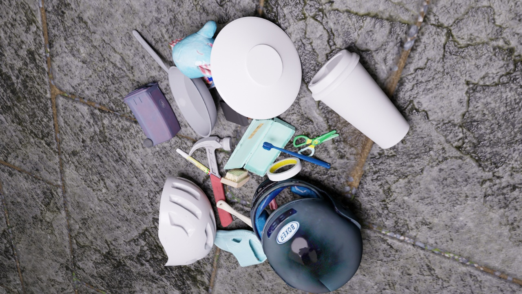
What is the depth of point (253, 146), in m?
0.971
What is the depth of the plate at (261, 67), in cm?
82.4
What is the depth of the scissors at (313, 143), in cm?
97.2
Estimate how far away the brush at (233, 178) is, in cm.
105.5
